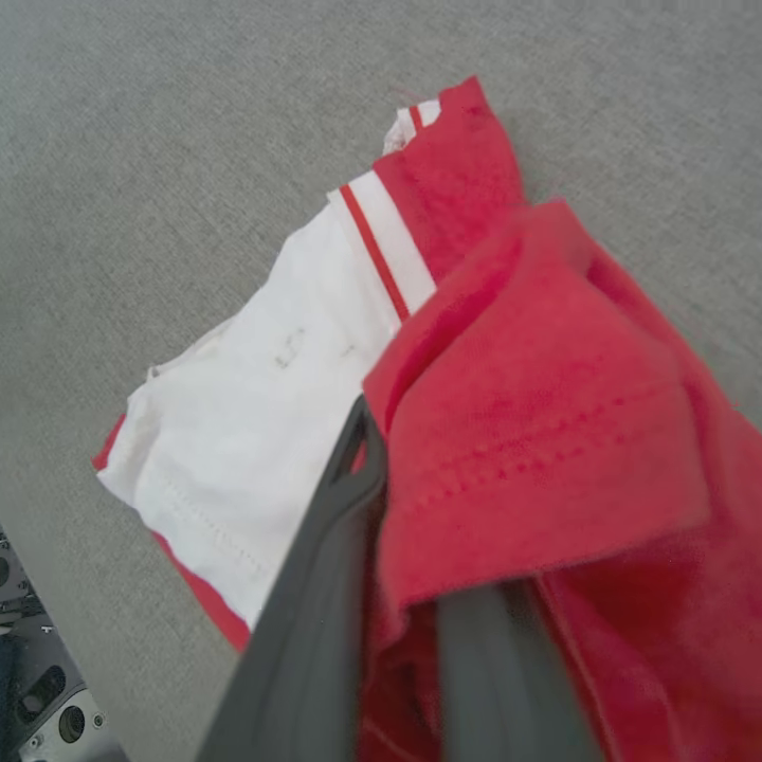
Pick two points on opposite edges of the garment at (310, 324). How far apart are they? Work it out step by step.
Physical span ~ 18.3 cm
Endpoints: (167, 551), (463, 83)
Span in pixels = sqrt((463 - 167)**2 + (551 - 83)**2) = 554 px
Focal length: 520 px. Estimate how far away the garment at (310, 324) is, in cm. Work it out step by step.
Distance = focal length * physical span / span in pixels = 520 * 18.3 / 554 = 17.2 cm
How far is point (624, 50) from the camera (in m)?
0.187
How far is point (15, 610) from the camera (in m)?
0.453
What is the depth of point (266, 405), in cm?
16.1
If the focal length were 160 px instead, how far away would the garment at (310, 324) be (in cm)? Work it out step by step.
Distance = focal length * physical span / span in pixels = 160 * 18.3 / 554 = 5.3 cm
